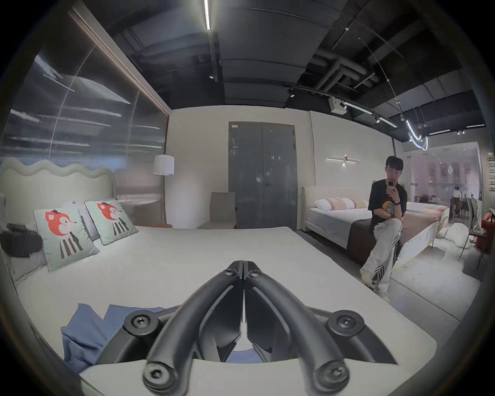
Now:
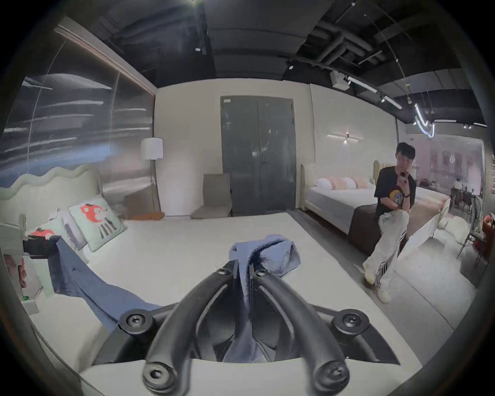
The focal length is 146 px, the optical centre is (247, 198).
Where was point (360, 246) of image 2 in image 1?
[358, 259]
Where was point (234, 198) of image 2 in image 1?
[239, 218]
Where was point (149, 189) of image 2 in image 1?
[158, 203]
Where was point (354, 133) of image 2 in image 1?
[352, 156]
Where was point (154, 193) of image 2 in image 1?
[162, 208]
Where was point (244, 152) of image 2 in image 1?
[249, 177]
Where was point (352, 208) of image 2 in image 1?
[349, 223]
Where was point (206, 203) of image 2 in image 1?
[212, 219]
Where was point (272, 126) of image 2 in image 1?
[275, 151]
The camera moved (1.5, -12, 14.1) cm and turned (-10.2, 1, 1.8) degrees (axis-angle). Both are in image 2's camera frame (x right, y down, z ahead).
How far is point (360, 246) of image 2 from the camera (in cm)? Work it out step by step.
Match in image 1: (358, 259)
Lens distortion: too large to triangulate
Depth by eye ≈ 123.0 cm
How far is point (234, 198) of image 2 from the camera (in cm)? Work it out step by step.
Match in image 1: (239, 218)
Lens distortion: small
Without the rotation = (239, 218) rotated by (10.2, -1, -1.8) degrees = (237, 192)
Parallax in y = 192 - 198 = -6 px, too small to triangulate
Depth by eye ≈ 280.6 cm
